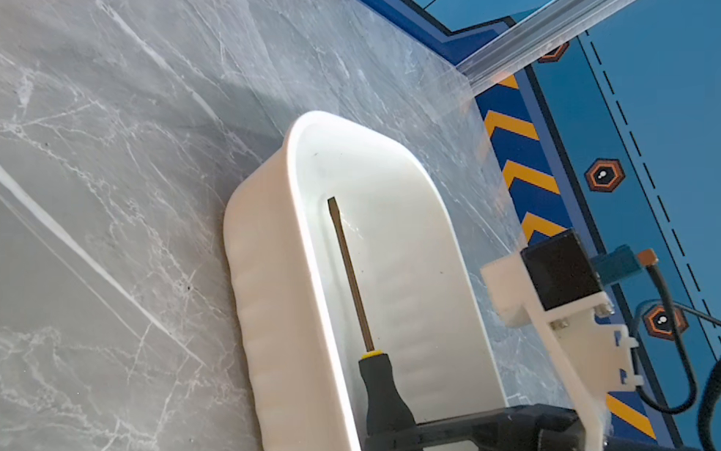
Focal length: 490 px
**Question:** Is it the point at (99, 81) or the point at (466, 13) that's closer to the camera? Return JSON.
**Answer:** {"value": "point at (99, 81)"}

**Question:** Taking 40 inches as the threshold, is the point at (681, 131) beyond it from the camera? Return JSON.
**Answer:** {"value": false}

**Question:** At what distance from the camera does the point at (543, 335) appear? (Unit: inches) No need to be exact. Return JSON.
**Answer:** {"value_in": 10}

